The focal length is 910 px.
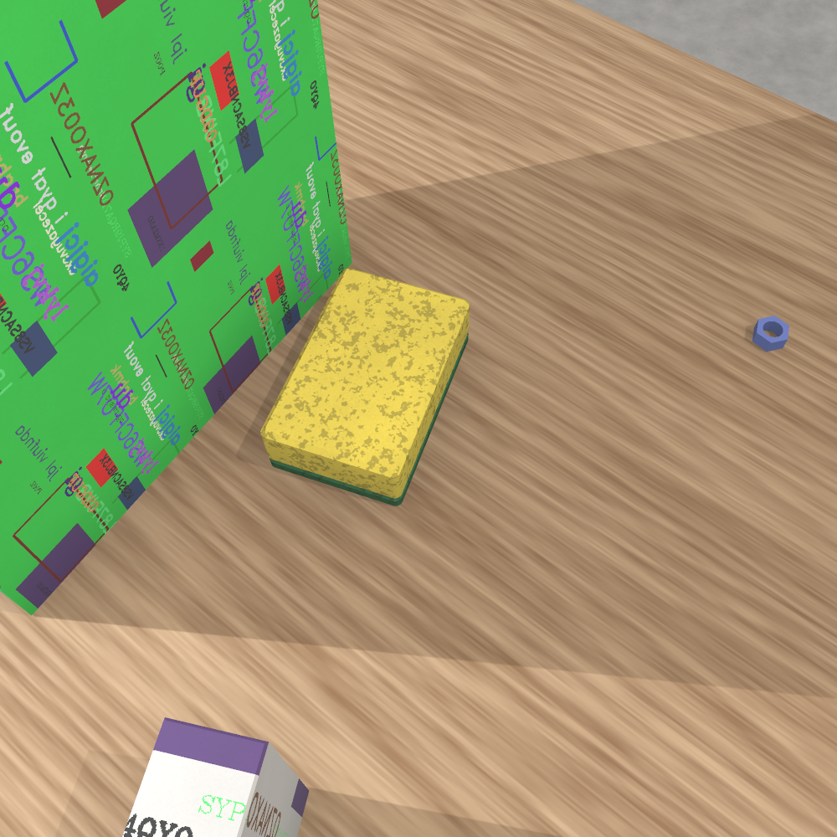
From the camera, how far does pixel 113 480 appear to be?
0.339 meters

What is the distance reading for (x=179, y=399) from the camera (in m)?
0.350

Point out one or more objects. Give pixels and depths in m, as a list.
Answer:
- nut (773, 327): 0.391 m

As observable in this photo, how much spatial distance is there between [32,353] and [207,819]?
0.141 m

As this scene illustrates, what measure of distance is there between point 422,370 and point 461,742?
0.449 ft

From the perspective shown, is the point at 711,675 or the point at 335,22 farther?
the point at 335,22

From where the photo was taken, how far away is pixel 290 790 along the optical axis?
27.2 centimetres

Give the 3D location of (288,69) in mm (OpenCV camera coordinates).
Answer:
(-44, -118, 307)

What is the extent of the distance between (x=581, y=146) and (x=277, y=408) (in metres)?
0.215

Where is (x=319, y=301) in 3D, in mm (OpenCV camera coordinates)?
(-44, -52, 408)

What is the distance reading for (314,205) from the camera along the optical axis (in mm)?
365

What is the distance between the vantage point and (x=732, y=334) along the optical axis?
393 millimetres

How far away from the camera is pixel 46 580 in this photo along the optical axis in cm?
33.3

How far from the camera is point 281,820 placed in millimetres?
267

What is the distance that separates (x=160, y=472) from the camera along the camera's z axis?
0.364 metres

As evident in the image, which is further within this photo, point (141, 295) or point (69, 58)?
point (141, 295)

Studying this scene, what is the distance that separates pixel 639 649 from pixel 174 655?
0.166 metres

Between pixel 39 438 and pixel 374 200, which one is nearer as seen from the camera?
pixel 39 438
